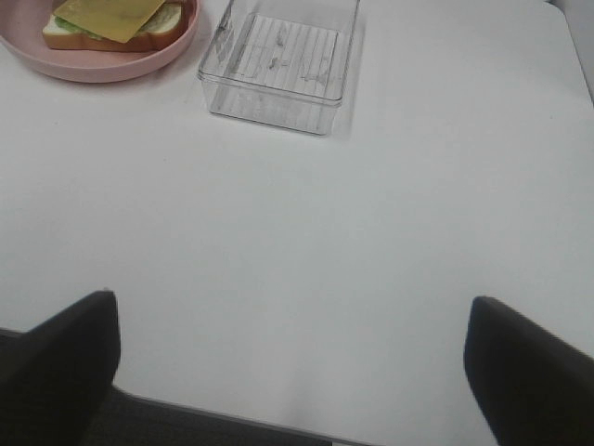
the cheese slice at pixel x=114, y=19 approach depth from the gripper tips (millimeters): 405
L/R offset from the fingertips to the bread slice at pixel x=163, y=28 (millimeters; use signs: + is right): -127
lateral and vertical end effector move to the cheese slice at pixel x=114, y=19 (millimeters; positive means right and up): (-173, +80)
